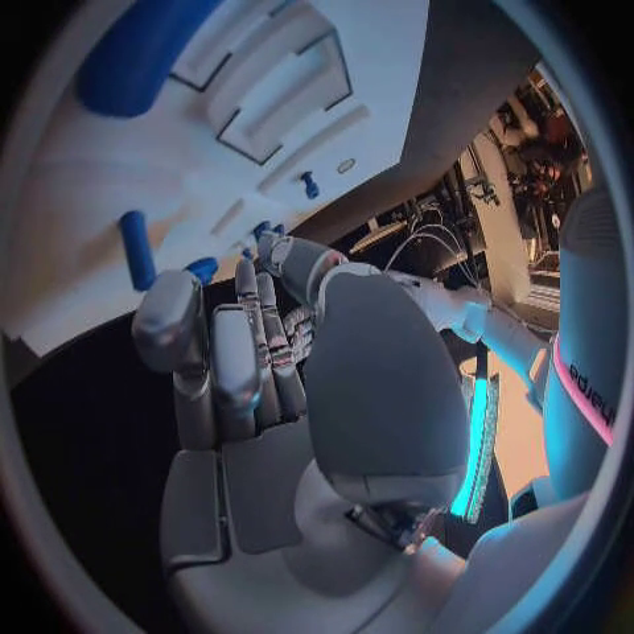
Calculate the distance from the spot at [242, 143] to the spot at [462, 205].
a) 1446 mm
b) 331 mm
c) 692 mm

c)

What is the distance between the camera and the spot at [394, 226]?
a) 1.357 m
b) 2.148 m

a)

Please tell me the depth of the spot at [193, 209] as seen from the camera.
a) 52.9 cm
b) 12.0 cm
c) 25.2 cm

b)

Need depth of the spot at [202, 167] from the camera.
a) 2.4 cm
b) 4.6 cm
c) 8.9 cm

c)

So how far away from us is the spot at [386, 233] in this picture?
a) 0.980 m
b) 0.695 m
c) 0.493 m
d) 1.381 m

d)

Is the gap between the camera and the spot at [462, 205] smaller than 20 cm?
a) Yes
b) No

b)

